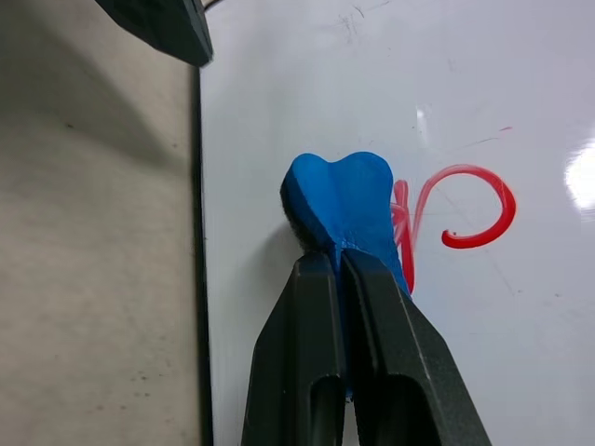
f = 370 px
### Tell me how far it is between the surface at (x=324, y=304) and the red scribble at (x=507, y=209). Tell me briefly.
They're about 7.2 centimeters apart.

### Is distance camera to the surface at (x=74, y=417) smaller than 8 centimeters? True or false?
False

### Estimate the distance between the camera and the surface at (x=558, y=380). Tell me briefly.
Somewhere near 8.7 centimeters.

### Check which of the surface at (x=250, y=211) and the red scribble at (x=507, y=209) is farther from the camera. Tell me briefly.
The surface at (x=250, y=211) is more distant.

